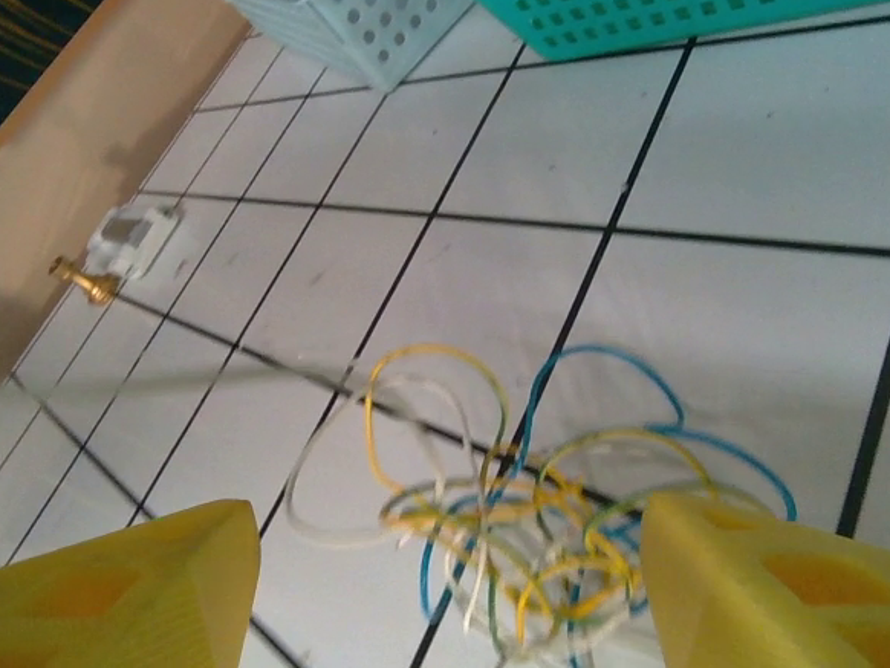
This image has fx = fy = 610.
Direction to move the gripper sideways, toward the pale blue basket at (357,9): left.
The vertical direction in the image that takes the gripper away from the pale blue basket at (357,9) is down.
